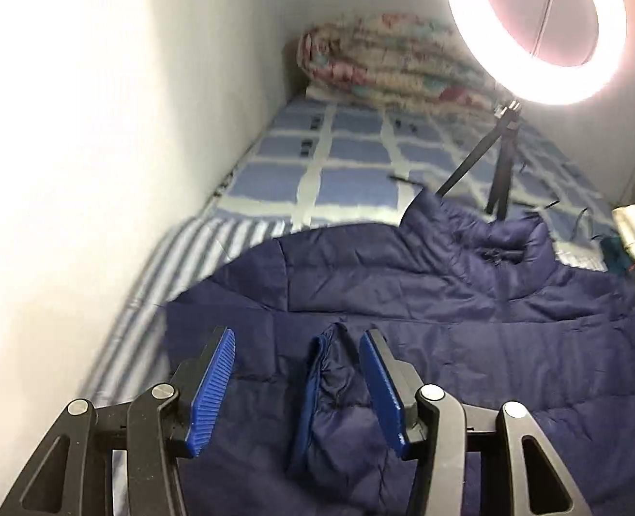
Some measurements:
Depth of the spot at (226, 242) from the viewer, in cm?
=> 33.8
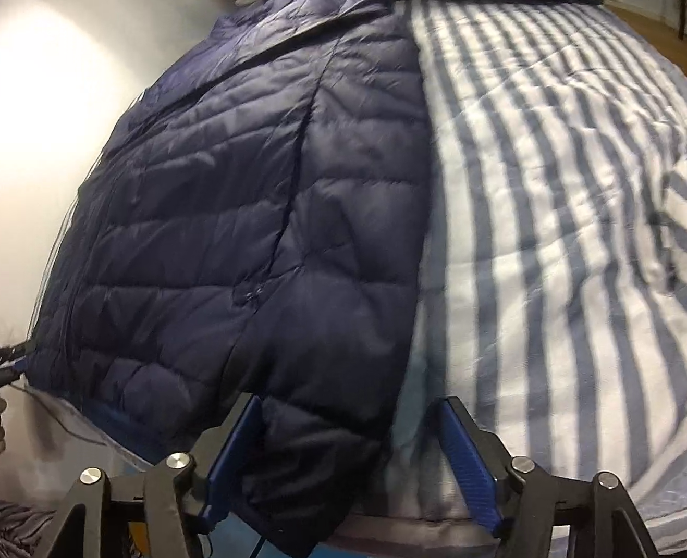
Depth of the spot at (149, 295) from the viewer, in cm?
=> 18.0
